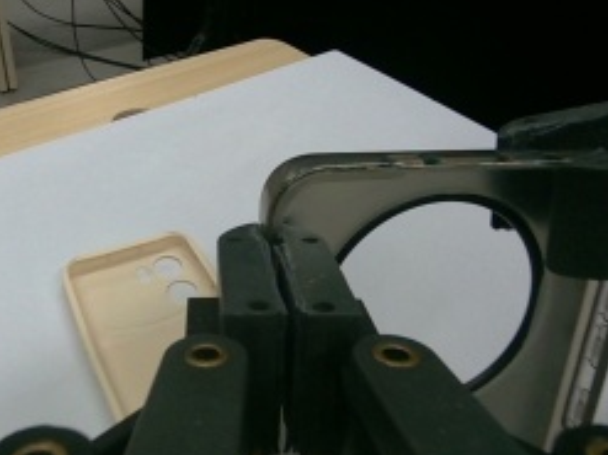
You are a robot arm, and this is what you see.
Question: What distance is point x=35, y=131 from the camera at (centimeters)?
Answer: 42.5

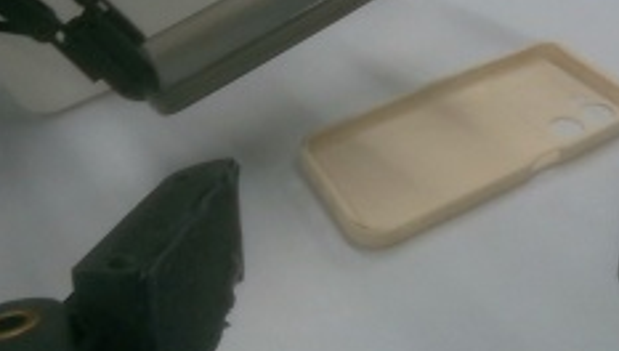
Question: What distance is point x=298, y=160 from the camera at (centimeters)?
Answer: 30.3

